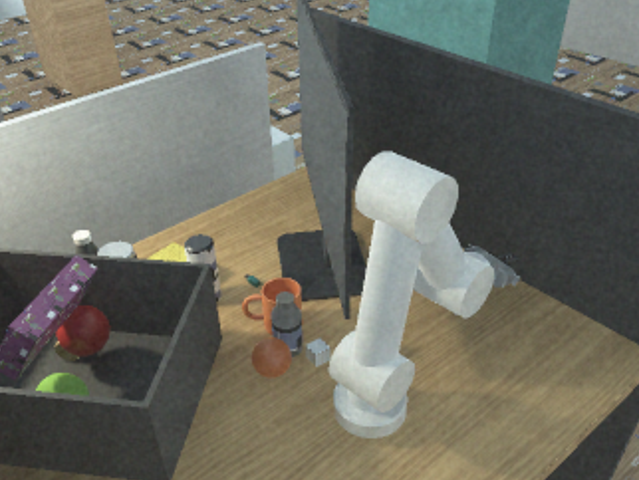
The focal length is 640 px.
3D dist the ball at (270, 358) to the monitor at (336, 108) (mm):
402
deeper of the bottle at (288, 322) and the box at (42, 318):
bottle
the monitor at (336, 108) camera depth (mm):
896
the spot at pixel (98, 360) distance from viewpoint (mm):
1092
